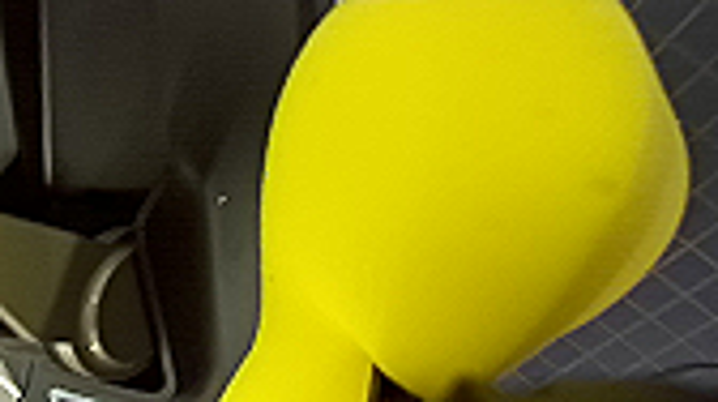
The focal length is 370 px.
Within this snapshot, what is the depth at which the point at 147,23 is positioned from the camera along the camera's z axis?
0.339 meters

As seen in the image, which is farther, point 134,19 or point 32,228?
point 134,19

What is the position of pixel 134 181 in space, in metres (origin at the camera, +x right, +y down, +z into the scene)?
(-0.213, -0.022, 0.369)

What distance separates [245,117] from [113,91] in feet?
0.576

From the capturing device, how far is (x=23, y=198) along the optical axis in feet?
1.272

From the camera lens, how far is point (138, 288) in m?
0.303

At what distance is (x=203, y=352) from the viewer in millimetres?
345

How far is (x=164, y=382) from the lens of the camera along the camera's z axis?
34.0cm

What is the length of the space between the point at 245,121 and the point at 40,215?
287 millimetres

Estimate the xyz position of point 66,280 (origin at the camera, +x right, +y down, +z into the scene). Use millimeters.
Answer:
(-197, 53, 258)

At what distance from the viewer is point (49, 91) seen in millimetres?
391

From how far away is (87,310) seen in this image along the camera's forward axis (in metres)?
0.267

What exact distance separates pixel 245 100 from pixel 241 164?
4.9 centimetres

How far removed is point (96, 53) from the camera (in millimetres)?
363

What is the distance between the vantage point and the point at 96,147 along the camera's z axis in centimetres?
37.8

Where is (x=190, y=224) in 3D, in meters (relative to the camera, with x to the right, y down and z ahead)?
(-0.135, 0.017, 0.316)

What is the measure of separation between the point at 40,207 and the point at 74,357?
0.726ft

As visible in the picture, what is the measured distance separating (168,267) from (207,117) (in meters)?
0.129

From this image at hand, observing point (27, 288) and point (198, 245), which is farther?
point (198, 245)

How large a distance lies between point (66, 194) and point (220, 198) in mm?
223
